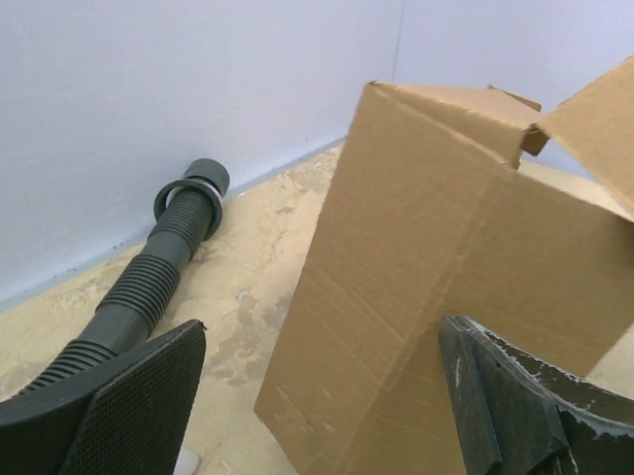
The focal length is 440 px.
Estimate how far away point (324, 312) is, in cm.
18.4
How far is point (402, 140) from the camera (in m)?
0.149
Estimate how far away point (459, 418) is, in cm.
13.5
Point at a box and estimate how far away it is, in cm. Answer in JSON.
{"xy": [453, 234], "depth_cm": 13.9}
